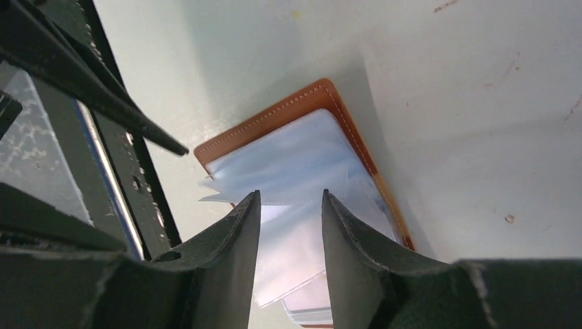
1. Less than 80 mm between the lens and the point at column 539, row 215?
Nope
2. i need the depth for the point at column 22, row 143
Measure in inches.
Estimated at 13.9 in.
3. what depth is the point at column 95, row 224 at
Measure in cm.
Depth: 32.6 cm.
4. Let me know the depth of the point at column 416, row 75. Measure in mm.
Looks like 143 mm.
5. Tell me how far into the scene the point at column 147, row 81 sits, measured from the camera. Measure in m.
0.232 m from the camera.
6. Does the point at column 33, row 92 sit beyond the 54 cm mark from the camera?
Nope
